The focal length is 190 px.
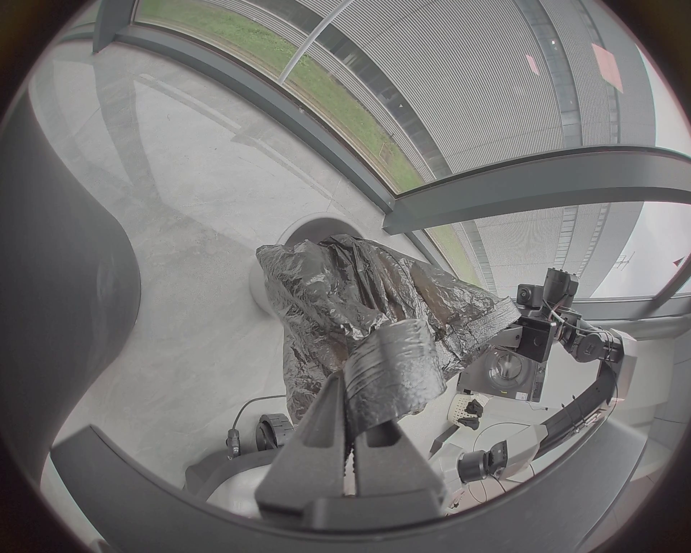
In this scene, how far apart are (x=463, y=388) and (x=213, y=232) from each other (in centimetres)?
242.1

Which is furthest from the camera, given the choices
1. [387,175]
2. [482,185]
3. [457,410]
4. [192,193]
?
[457,410]

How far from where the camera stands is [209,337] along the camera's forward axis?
0.362m

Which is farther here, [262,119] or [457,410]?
[457,410]

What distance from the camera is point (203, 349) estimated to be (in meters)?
0.350

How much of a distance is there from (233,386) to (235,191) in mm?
498

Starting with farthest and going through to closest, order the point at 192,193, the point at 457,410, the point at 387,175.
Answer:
the point at 457,410 > the point at 387,175 > the point at 192,193

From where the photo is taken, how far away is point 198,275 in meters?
0.352

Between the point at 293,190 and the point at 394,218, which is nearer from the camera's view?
the point at 293,190

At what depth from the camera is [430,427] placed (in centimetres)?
133.2

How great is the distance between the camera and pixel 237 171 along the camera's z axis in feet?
1.300

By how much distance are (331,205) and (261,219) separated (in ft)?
0.799

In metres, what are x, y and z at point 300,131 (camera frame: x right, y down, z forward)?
(-0.144, -0.453, 0.478)

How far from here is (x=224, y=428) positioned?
0.353m

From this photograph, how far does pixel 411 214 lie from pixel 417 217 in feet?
0.107

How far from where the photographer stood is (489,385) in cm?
135.7

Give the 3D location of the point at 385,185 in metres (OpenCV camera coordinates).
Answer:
(0.163, -0.376, 0.714)

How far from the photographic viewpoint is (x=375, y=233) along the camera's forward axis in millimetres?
747

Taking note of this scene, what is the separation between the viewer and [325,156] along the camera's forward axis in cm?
56.1

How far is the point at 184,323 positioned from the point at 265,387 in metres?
0.270

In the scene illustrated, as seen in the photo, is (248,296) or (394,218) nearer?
(248,296)

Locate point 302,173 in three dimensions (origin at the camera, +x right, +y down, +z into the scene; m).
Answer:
(-0.136, -0.320, 0.520)

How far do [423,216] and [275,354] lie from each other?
2.107ft
